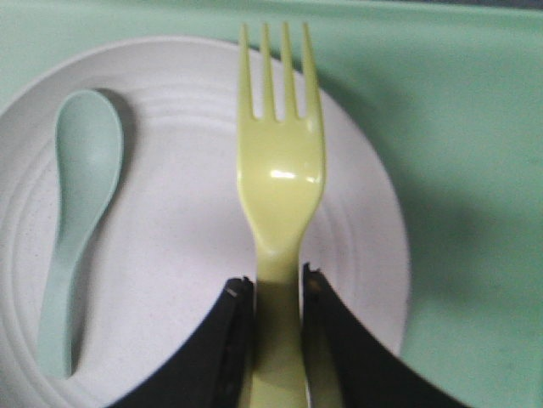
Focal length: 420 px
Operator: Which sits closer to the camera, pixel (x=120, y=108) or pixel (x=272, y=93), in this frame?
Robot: pixel (x=272, y=93)
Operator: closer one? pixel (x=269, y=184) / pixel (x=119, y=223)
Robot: pixel (x=269, y=184)
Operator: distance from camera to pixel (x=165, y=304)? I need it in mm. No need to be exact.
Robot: 219 mm
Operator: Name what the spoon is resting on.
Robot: A whitish round plate
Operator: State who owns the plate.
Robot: I can't tell who owns the plate from the photo.
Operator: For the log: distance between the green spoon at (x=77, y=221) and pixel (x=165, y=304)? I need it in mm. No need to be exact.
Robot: 61 mm
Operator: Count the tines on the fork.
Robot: Four tines
